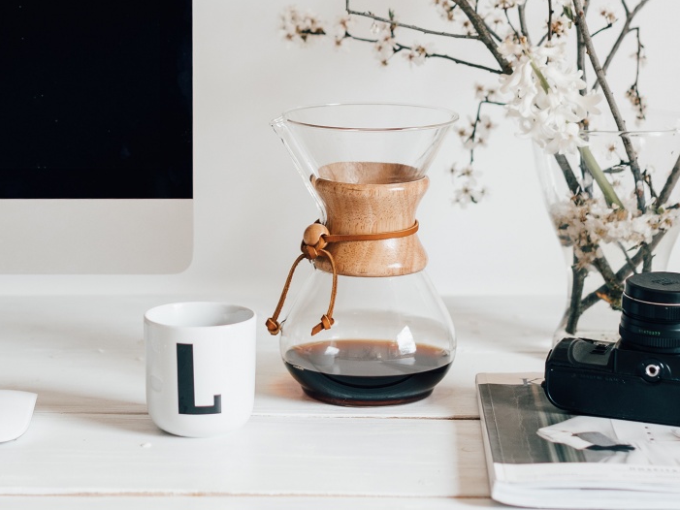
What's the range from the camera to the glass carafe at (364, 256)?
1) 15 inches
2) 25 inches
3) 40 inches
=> 3
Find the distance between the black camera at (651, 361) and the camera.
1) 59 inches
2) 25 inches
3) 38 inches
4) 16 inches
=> 3
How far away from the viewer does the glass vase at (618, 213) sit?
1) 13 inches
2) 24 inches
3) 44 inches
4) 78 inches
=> 3
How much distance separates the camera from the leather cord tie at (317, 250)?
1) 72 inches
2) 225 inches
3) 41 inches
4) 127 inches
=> 3
